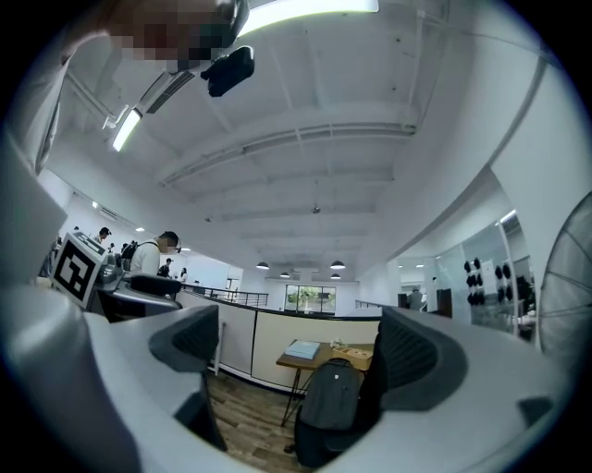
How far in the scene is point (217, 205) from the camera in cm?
429.0

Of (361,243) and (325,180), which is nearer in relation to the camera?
(325,180)

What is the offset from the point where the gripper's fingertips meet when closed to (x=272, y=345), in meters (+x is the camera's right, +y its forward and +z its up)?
(-0.286, 1.309, -1.227)

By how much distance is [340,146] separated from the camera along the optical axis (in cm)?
216.2

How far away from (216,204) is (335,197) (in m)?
3.733

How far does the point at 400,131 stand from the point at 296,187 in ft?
7.704

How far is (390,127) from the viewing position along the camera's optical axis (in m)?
1.458

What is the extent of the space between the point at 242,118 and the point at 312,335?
10.168 ft

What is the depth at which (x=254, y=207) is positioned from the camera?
14.231ft

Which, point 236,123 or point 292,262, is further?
point 292,262

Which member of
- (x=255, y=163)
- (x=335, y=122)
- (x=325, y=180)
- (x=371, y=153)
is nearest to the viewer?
(x=335, y=122)

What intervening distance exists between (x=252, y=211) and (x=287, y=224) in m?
1.324

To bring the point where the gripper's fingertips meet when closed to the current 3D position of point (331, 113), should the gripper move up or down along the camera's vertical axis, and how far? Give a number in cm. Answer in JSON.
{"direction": "up", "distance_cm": 175.6}

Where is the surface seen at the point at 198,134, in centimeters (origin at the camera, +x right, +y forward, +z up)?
(-173.0, 181.6, 183.2)

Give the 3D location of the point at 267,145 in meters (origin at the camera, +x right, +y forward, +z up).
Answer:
(-0.479, 2.027, 1.529)

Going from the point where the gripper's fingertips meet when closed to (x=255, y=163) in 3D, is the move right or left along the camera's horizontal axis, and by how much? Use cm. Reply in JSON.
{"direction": "left", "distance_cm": 83.3}

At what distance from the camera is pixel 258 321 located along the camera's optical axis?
1.563 metres

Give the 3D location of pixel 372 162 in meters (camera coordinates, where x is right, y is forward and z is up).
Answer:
(1.487, 2.376, 1.515)

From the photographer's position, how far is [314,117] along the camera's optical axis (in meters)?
1.577

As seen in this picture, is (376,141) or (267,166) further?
(267,166)

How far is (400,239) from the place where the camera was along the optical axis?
2.471m

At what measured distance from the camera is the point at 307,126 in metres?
1.677

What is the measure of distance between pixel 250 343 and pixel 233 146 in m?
3.007

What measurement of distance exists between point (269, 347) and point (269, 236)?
474.2cm

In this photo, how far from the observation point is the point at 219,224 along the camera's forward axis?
5.219m

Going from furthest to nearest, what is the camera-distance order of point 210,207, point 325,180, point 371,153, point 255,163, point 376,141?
point 210,207 → point 325,180 → point 255,163 → point 371,153 → point 376,141

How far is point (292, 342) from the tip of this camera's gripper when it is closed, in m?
1.682
